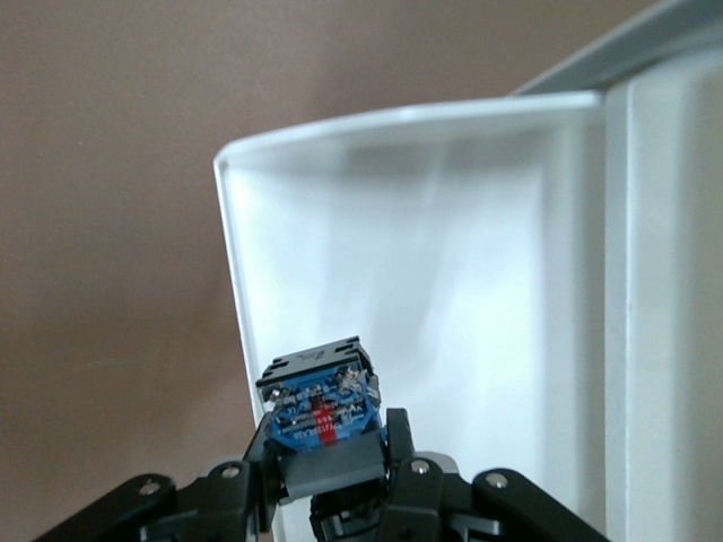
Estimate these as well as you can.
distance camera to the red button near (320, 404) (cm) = 13
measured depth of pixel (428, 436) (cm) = 25
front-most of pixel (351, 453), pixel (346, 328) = pixel (351, 453)
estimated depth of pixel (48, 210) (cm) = 33
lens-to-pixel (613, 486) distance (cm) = 22
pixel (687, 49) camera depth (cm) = 18
